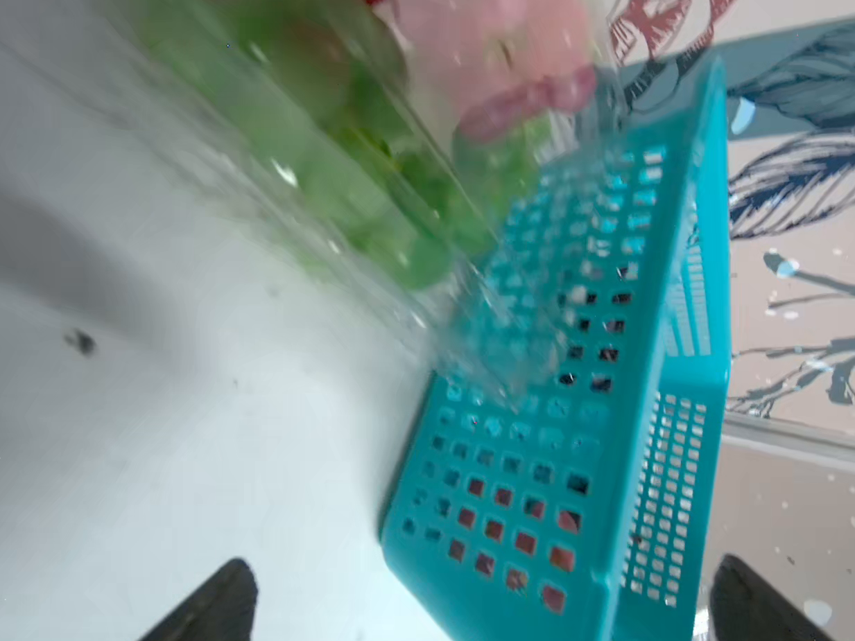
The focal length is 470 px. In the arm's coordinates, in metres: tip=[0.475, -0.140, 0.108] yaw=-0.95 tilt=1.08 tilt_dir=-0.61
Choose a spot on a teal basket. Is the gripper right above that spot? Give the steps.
Teal basket: pixel (549, 511)
Where the gripper would land: (222, 470)
Offset right in the image ≈ 0.054 m
Offset up in the image ≈ -0.017 m
Image right, in the arm's axes = (cos(yaw), sin(yaw)) = (cos(-0.95), sin(-0.95)) = (0.582, -0.813)
Image up, in the arm's axes = (-sin(yaw), cos(yaw)) = (0.813, 0.582)
Move = offset right · image right + offset up · image up = 0.054 · (0.582, -0.813) + (-0.017) · (0.813, 0.582) = (0.018, -0.054) m
Goal = tip + move = (0.475, -0.140) + (0.018, -0.054) = (0.493, -0.194) m
Length of the move = √(0.018² + (-0.054)²) = 0.057 m
Lined up (within 0.02 m)? 0.057 ≥ 0.02, so no
